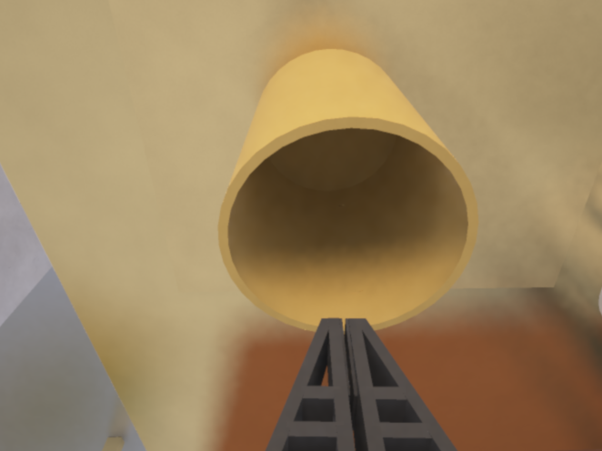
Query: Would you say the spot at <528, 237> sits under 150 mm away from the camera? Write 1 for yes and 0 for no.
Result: 0
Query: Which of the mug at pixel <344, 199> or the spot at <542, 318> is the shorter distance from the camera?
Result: mug at pixel <344, 199>
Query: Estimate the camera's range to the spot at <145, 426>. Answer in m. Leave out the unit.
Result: 0.373
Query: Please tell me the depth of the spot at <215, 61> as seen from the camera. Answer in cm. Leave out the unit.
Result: 20.3
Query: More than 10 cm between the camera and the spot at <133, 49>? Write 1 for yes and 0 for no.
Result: 1
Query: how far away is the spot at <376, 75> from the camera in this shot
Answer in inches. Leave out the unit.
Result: 6.4
